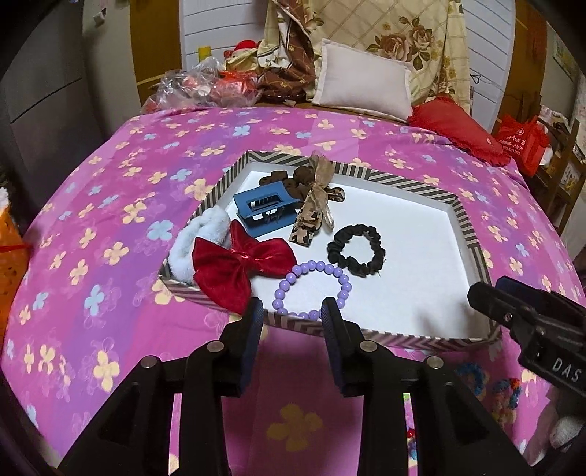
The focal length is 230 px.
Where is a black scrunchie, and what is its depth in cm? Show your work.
Pixel: (334, 249)
Edges: (329, 242), (385, 256)
Apparent size = √((385 − 329)² + (256 − 242)²) = 58 px
Physical size ≈ 6.2 cm
Depth = focal length × physical size / apparent size = 230 × 6.2 / 58 = 24.6 cm
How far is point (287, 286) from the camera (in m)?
0.200
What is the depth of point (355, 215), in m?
0.277
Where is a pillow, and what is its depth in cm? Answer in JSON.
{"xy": [362, 84], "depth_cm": 67.4}
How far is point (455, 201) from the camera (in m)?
0.272
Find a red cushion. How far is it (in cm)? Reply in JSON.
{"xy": [453, 125], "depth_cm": 54.8}
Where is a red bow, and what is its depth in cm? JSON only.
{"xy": [238, 263], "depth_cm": 17.8}
